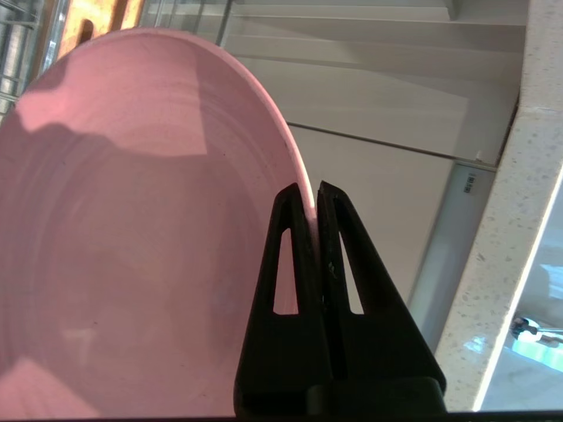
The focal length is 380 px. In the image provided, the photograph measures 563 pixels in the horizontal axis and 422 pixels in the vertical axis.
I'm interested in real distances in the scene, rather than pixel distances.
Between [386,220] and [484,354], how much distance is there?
0.134m

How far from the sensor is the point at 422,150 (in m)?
0.339

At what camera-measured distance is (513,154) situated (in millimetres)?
286

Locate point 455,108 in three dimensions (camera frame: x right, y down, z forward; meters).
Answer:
(0.152, -0.090, 0.328)

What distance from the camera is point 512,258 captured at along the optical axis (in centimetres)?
28.2

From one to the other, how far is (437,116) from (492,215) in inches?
3.97

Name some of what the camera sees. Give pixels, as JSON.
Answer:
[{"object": "pink plate", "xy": [112, 234]}]

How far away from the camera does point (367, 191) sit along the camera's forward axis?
1.186 ft

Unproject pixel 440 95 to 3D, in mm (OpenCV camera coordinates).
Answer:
(141, -103, 335)

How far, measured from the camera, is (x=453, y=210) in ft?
1.150

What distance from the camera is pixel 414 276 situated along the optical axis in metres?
0.337

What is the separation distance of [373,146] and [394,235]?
0.286 ft

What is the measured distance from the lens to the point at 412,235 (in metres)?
0.340

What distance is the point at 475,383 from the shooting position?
0.938 ft

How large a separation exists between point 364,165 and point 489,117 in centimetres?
11.3
